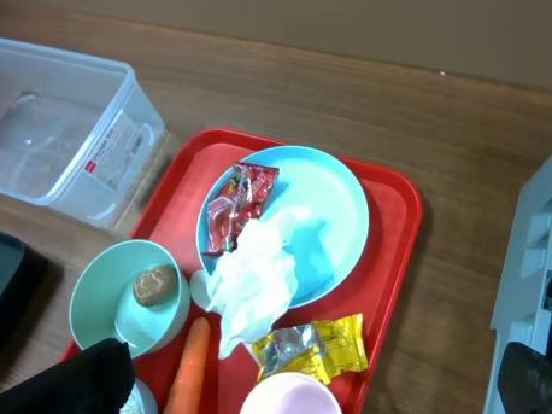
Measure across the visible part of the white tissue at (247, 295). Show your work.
Physical size ~ 16.1 cm
Opposite edges: (219, 356), (289, 206)
Apparent size = sqrt((289 - 219)**2 + (356 - 206)**2) = 166 px
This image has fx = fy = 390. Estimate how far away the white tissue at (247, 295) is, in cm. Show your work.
Distance = focal length * physical size / apparent size = 390 * 16.1 / 166 = 37.8 cm
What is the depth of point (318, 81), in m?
0.51
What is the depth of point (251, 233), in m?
0.39
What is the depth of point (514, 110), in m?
0.44
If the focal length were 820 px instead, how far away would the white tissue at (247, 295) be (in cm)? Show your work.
Distance = focal length * physical size / apparent size = 820 * 16.1 / 166 = 79.5 cm
